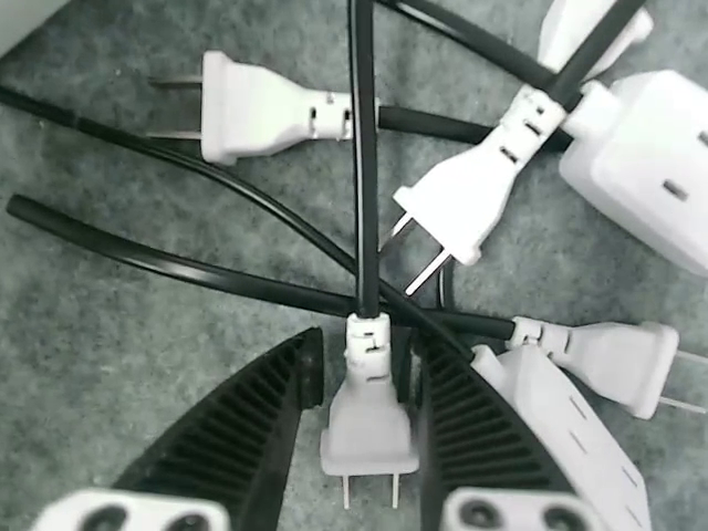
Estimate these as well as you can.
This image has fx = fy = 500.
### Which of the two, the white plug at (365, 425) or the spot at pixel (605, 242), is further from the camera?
The spot at pixel (605, 242)

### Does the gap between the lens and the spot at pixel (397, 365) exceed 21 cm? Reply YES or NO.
NO

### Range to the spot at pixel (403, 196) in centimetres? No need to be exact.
11 cm

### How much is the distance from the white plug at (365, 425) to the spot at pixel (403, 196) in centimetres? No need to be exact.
5 cm

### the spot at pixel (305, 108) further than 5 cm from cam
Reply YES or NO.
YES

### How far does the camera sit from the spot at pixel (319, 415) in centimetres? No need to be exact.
13 cm

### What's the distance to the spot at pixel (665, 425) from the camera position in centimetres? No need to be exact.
14 cm

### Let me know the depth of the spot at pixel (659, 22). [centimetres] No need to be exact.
13 cm

